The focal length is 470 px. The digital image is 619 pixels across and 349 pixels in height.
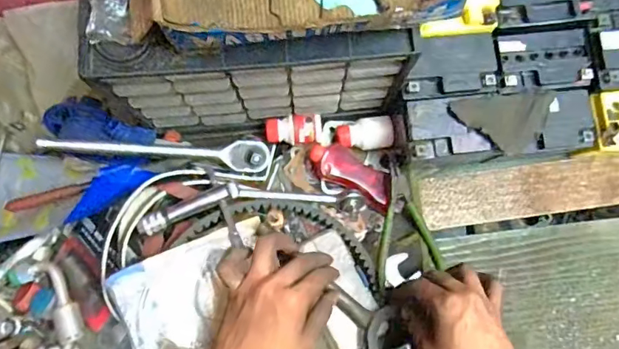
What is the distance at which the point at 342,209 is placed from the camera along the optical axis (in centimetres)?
56.6

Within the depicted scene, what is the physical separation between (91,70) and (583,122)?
524mm

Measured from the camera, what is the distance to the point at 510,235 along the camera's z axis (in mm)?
599

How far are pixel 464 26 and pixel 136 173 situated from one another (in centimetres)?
39.4

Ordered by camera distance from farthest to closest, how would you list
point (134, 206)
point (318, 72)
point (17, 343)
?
point (17, 343), point (134, 206), point (318, 72)

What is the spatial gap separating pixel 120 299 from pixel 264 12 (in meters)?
0.31

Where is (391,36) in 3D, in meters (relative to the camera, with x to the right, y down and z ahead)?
(0.073, -0.122, 0.412)

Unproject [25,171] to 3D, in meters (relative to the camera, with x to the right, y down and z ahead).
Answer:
(-0.340, -0.004, 0.578)

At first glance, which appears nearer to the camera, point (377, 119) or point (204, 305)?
point (204, 305)

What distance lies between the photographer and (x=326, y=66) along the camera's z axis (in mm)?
445

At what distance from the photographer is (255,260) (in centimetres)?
45.0

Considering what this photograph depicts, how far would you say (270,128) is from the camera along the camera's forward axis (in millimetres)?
577

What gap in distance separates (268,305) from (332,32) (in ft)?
0.79

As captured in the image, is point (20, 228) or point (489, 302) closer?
point (489, 302)

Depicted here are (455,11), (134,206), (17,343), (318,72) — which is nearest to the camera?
(455,11)

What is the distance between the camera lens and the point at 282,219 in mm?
562

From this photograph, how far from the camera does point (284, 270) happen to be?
0.45 meters

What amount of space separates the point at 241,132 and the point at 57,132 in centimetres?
20.6

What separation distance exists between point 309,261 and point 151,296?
16.6cm

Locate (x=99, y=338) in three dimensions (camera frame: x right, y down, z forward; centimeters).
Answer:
(-24.1, 18.7, 56.2)

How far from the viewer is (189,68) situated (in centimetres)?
42.2

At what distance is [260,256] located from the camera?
1.476ft
